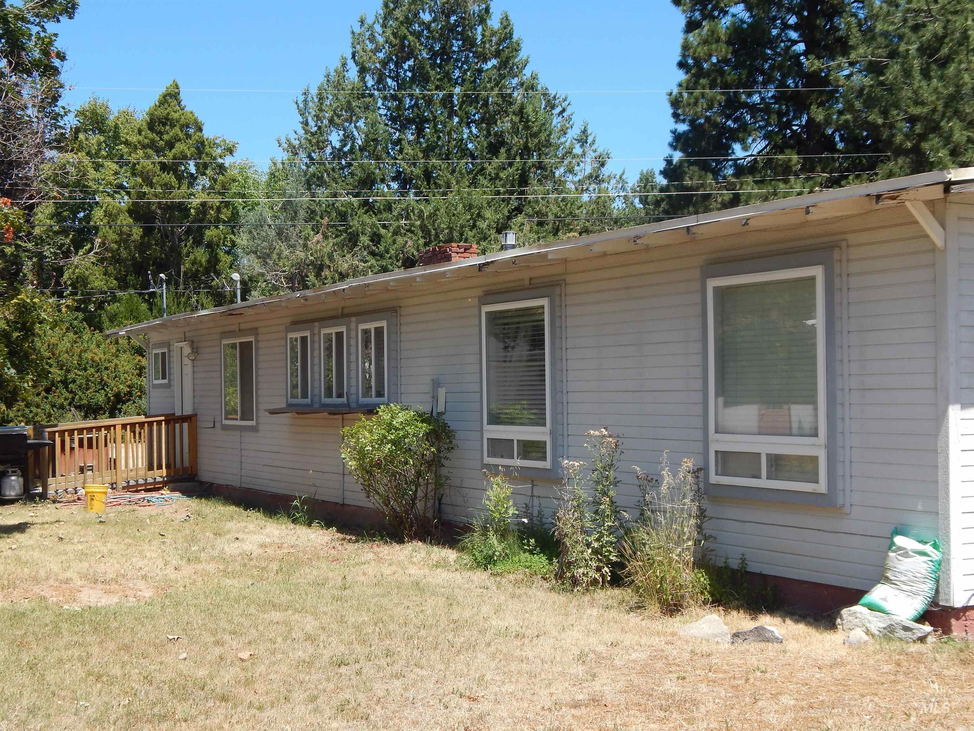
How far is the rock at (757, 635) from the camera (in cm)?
820.0
